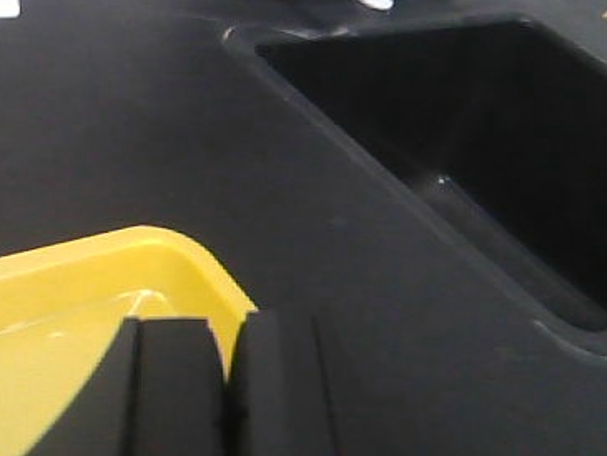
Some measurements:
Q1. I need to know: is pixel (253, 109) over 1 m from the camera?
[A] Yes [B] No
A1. B

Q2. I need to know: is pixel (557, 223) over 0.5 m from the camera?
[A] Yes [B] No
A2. A

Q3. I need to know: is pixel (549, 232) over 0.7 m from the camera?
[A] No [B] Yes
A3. B

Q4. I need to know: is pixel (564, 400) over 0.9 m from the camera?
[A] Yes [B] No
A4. B

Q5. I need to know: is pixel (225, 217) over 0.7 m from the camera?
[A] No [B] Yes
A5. A

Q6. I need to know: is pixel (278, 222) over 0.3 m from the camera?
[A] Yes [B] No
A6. A

